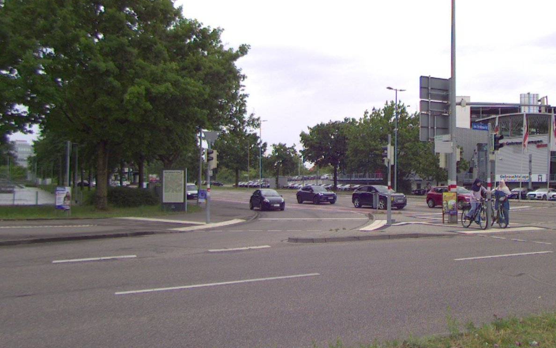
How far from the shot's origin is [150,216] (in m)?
20.2

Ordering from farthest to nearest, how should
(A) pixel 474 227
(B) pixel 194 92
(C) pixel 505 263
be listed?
(B) pixel 194 92 > (A) pixel 474 227 > (C) pixel 505 263

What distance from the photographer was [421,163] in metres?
54.6

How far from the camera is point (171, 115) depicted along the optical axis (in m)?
26.3

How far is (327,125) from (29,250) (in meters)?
61.1

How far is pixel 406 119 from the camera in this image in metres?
61.9

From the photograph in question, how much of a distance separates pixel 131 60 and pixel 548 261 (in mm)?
20064

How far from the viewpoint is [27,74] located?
2003 cm

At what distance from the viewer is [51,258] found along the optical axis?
910 centimetres

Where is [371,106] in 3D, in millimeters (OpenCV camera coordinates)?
(13612, -9445, 65601)

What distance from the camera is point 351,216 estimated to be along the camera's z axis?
21563mm

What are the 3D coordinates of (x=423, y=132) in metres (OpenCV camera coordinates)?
(6.59, -1.80, 20.22)

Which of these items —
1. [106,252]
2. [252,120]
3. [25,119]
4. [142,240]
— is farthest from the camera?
[252,120]

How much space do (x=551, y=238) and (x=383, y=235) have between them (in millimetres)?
4442

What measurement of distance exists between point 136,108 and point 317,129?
49814mm

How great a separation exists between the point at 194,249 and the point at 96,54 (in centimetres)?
1433

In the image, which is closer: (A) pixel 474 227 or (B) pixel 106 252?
(B) pixel 106 252

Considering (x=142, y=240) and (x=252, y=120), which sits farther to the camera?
(x=252, y=120)

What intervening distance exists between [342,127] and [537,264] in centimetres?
6183

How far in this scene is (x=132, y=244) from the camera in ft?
35.6

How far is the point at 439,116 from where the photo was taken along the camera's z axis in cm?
2066

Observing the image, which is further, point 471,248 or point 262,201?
point 262,201

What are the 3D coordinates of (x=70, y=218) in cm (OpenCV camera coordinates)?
(-755, 155, 1784)
